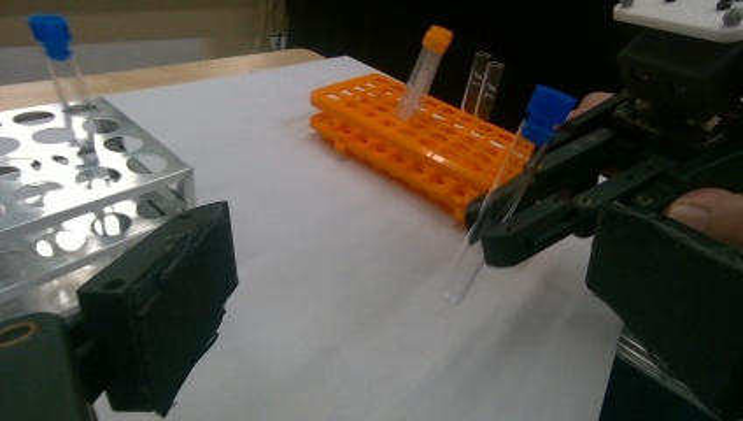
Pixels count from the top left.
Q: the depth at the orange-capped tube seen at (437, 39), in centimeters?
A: 32.0
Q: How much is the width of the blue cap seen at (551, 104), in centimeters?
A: 1.7
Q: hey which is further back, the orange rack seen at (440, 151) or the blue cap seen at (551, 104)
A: orange rack
